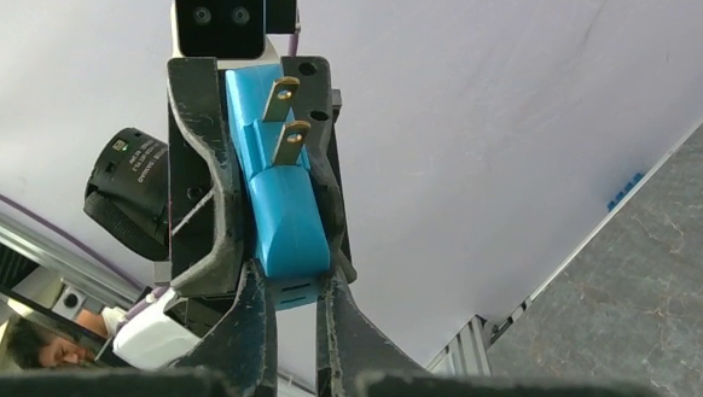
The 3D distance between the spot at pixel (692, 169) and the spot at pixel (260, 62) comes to 535 mm.
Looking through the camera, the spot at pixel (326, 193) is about 148 mm away.
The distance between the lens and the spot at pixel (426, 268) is 814 mm.
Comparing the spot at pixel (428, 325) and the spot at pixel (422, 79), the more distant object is the spot at pixel (428, 325).
